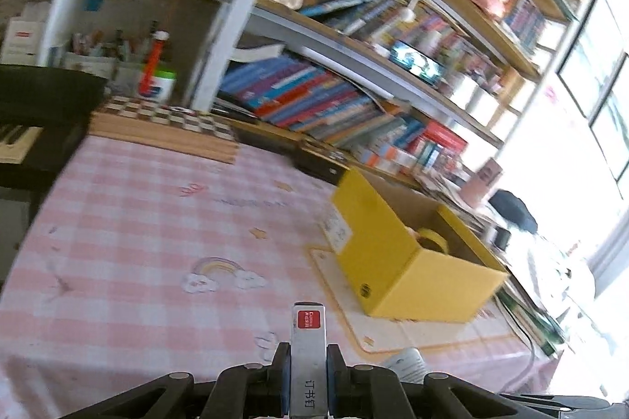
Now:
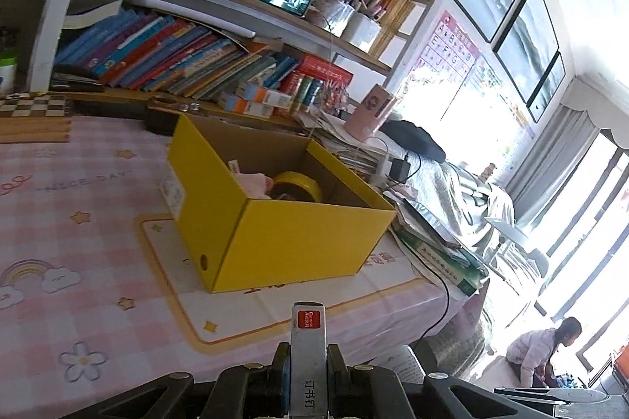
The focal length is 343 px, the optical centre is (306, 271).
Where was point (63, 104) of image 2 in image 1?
[228, 129]
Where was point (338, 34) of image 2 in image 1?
[463, 106]
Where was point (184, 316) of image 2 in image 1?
[349, 329]
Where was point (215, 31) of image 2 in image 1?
[358, 88]
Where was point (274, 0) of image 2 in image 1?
[413, 69]
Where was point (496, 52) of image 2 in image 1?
[591, 127]
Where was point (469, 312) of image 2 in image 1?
[543, 376]
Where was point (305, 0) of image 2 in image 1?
[437, 72]
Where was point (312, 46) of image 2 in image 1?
[433, 111]
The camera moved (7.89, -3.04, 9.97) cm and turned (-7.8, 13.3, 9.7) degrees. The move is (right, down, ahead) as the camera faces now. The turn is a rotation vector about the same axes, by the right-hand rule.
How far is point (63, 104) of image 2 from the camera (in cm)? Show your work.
Same point in image 1: (228, 129)
Lens distortion: too large to triangulate
Depth ≈ 42.8 cm
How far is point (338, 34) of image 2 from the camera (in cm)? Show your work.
Same point in image 1: (463, 106)
Lens distortion: too large to triangulate
Depth ≈ 73.1 cm
